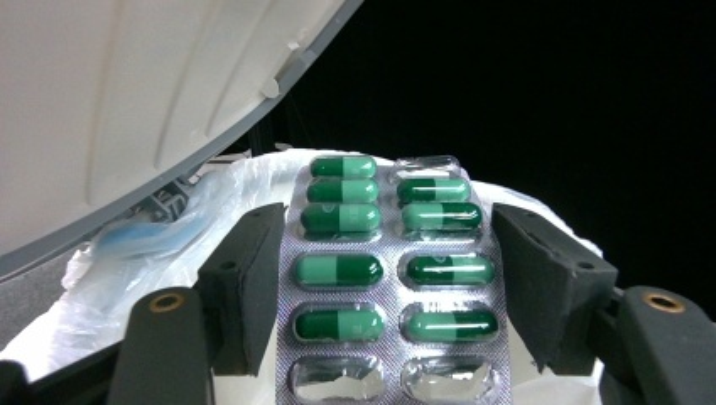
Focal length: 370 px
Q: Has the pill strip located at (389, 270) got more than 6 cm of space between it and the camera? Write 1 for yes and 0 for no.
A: 1
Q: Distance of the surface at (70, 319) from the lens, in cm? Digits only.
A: 13.6
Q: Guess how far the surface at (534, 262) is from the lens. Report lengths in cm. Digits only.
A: 7.9
